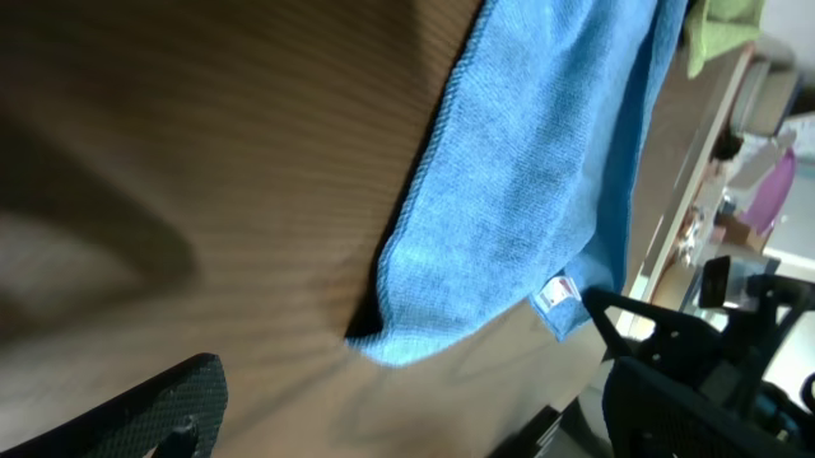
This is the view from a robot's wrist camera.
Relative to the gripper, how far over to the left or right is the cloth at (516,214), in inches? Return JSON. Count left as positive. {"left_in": -2.3}
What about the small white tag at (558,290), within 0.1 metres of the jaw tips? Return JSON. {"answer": false}
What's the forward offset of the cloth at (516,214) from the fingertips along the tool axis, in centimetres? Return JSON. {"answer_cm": 13.7}
